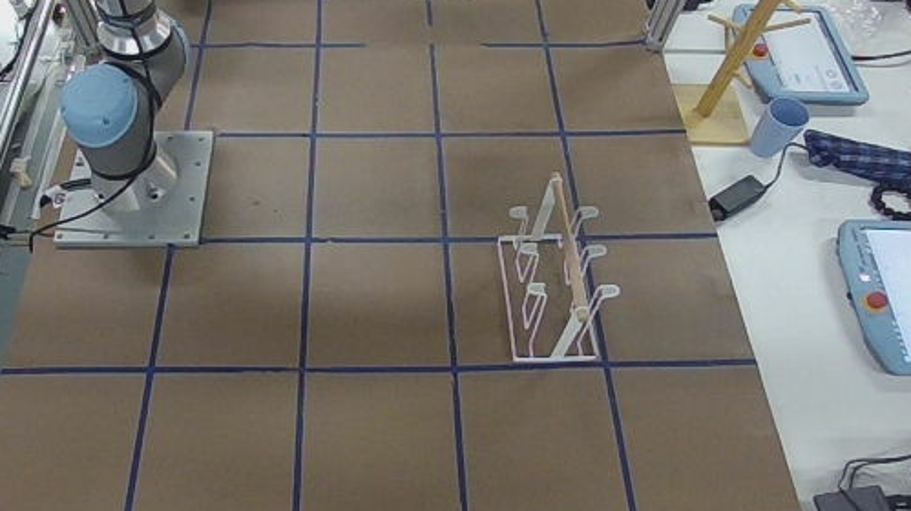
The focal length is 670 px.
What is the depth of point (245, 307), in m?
1.117
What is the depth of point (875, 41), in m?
1.523
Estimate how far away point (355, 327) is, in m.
1.097
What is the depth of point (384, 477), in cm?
98.0
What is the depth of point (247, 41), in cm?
142.7
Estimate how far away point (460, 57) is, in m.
1.399
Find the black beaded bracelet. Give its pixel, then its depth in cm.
(877, 201), 130.6 cm
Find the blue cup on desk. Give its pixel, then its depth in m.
(784, 117), 1.311 m
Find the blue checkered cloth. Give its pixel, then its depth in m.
(869, 161), 1.305 m
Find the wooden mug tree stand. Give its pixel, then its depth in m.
(716, 114), 1.399 m
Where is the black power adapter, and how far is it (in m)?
(729, 201), 1.284 m
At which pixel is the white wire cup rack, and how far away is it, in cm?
(552, 302), 110.9 cm
